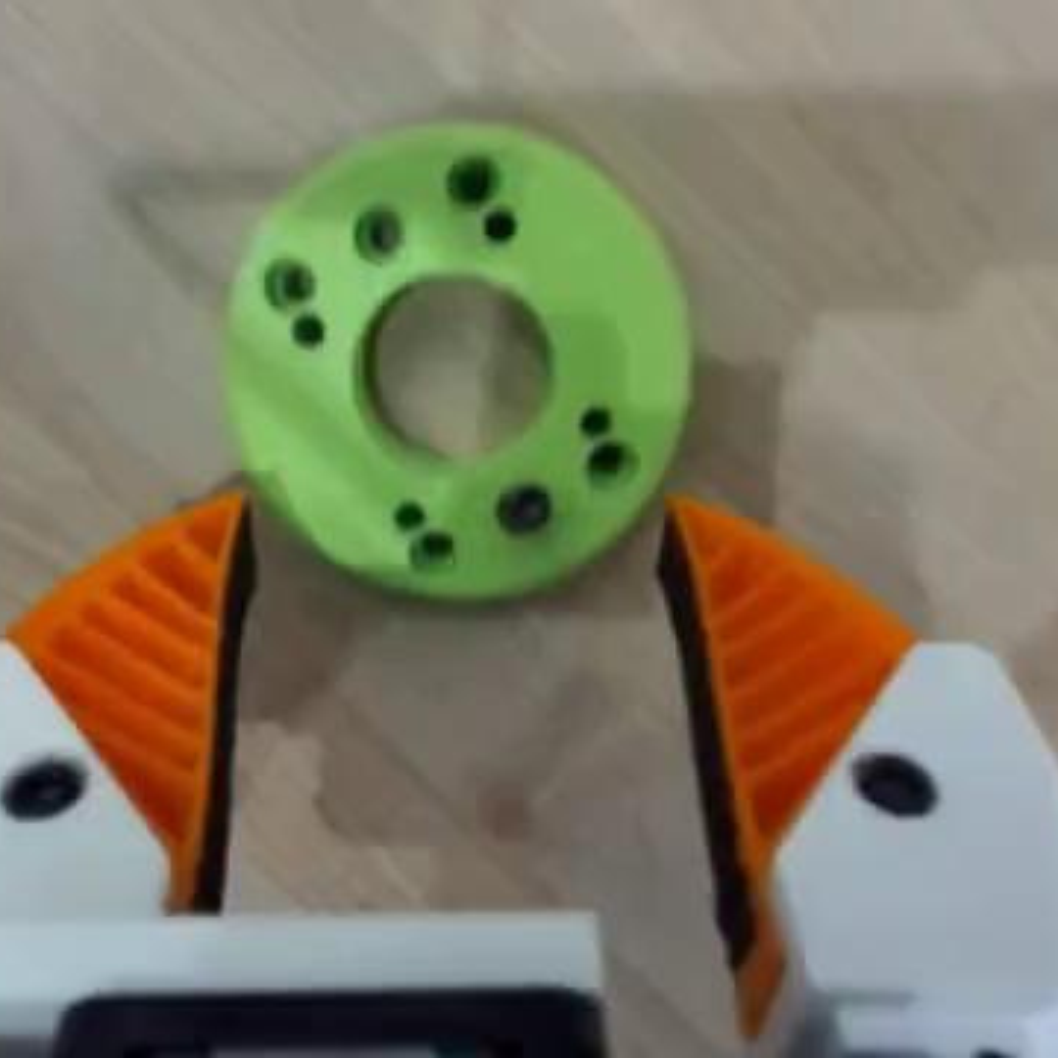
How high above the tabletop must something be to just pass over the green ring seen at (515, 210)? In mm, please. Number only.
20

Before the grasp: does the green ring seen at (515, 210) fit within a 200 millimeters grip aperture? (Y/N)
Y

